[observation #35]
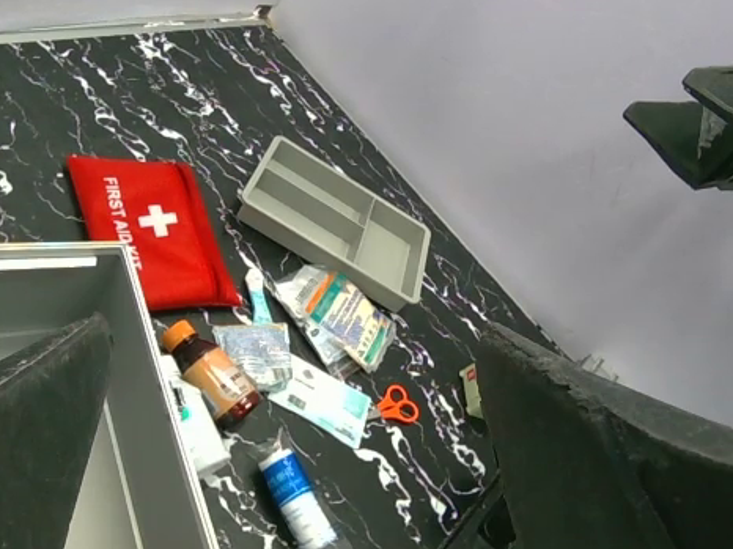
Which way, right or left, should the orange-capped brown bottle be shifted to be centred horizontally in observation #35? Right
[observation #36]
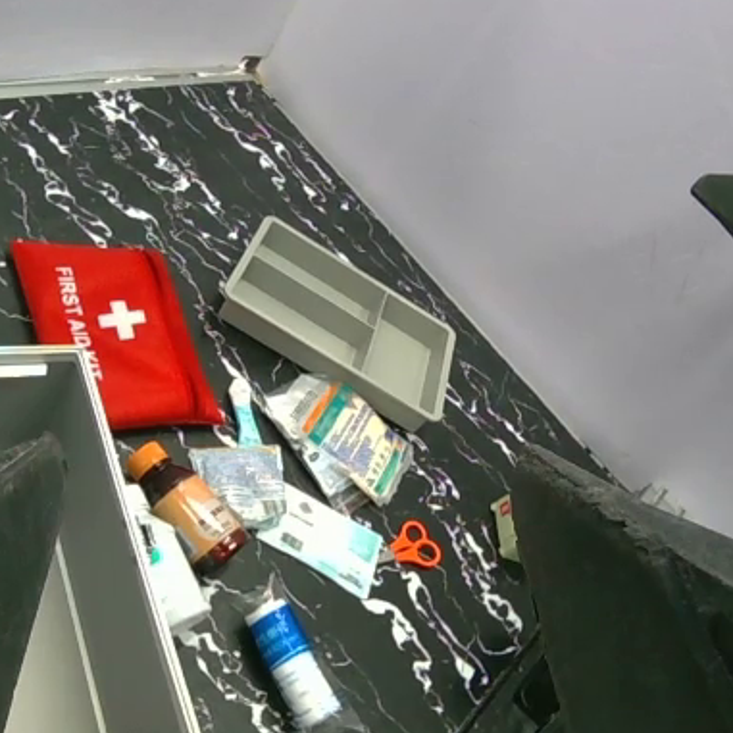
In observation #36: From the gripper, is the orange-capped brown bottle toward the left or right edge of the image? Left
